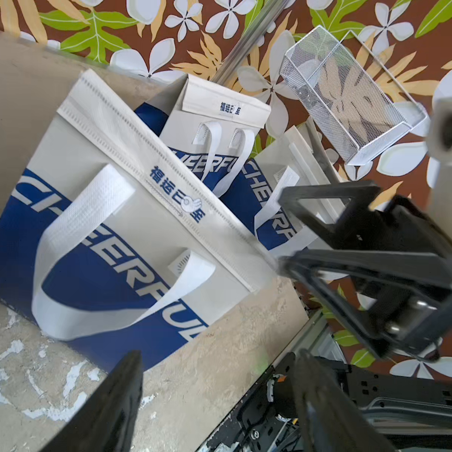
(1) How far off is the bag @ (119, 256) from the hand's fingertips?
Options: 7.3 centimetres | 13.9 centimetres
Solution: 13.9 centimetres
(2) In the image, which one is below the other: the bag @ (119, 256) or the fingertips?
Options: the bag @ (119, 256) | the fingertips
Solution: the fingertips
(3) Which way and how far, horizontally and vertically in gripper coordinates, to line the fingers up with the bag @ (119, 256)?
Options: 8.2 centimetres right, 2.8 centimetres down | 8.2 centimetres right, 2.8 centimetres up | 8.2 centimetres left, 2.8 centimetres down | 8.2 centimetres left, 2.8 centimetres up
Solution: 8.2 centimetres left, 2.8 centimetres down
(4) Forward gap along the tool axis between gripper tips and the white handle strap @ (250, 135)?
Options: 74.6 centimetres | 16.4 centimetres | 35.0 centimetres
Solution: 35.0 centimetres
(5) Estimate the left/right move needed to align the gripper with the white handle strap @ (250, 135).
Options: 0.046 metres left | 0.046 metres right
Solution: 0.046 metres right
